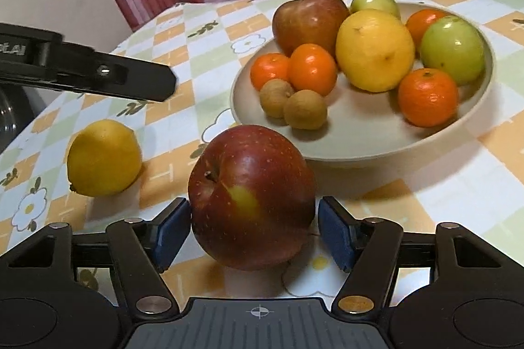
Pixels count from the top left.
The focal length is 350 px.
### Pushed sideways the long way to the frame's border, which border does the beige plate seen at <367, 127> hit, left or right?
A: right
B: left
B

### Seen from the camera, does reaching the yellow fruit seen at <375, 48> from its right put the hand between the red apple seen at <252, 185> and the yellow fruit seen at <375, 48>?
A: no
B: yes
A

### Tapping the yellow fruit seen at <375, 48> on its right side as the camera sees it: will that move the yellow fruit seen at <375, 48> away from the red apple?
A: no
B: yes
A

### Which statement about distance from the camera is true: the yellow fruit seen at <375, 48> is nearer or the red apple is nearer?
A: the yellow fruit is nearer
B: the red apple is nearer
B

